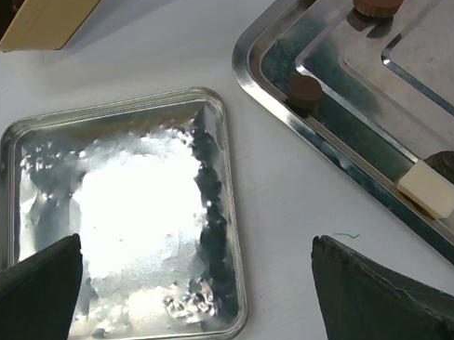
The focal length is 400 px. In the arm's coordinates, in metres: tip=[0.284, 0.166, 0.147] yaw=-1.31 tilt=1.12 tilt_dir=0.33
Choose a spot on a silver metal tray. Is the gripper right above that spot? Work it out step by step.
Silver metal tray: at (115, 176)
Spot straight below the gripper: (228, 265)
Gap right in the picture ≈ -0.085 m
Gap up in the picture ≈ 0.069 m
Picture right, in the arm's axes = (cos(yaw), sin(yaw)) = (cos(-1.31), sin(-1.31)) = (0.258, -0.966)
Picture up, in the arm's axes = (-sin(yaw), cos(yaw)) = (0.966, 0.258)
Move = gap right × picture right + gap up × picture up = -0.085 × (0.258, -0.966) + 0.069 × (0.966, 0.258) = (0.045, 0.100) m
Target = tip + move = (0.284, 0.166) + (0.045, 0.100) = (0.329, 0.266) m
Distance to move = √(0.045² + 0.100²) = 0.110 m
Lined up (within 0.02 m)? 0.110 ≥ 0.02, so no
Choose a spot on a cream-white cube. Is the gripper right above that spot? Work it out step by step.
Cream-white cube: at (422, 185)
Spot straight below the gripper: (228, 265)
Gap right in the picture ≈ 0.128 m
Gap up in the picture ≈ 0.048 m
Picture right, in the arm's axes = (cos(yaw), sin(yaw)) = (cos(-1.31), sin(-1.31)) = (0.258, -0.966)
Picture up, in the arm's axes = (-sin(yaw), cos(yaw)) = (0.966, 0.258)
Move = gap right × picture right + gap up × picture up = 0.128 × (0.258, -0.966) + 0.048 × (0.966, 0.258) = (0.079, -0.111) m
Target = tip + move = (0.284, 0.166) + (0.079, -0.111) = (0.363, 0.055) m
Distance to move = √(0.079² + (-0.111)²) = 0.136 m
Lined up (within 0.02 m)? 0.136 ≥ 0.02, so no
